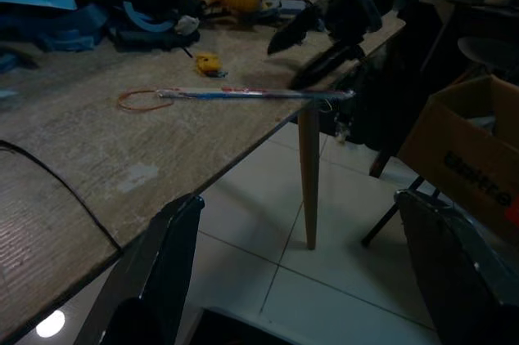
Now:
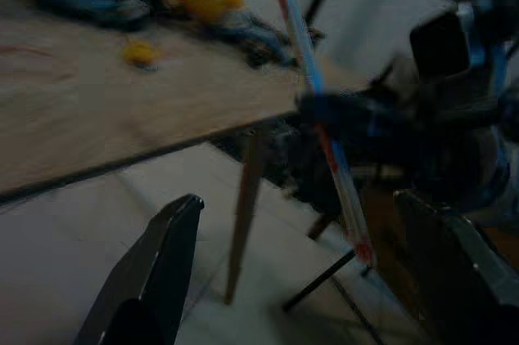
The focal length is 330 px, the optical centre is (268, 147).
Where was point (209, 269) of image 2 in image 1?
[288, 223]
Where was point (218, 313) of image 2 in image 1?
[306, 258]
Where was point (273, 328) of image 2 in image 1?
[358, 262]
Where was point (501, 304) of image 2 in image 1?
on the gripper
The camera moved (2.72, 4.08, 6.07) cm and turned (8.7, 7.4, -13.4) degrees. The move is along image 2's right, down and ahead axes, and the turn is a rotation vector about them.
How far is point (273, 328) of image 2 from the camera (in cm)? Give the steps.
Same point in image 1: (358, 262)
Lens distortion: small
Corrected for the turn = (358, 262) rotated by (-8.7, -7.4, 13.4) degrees = (282, 332)
Shift in x = 282 - 273 = 9 px, too small to triangulate
Estimated depth ≈ 93.7 cm
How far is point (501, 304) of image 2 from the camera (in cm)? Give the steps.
Same point in image 1: it moves with the camera, so can't triangulate
Estimated depth ≈ 6.2 cm
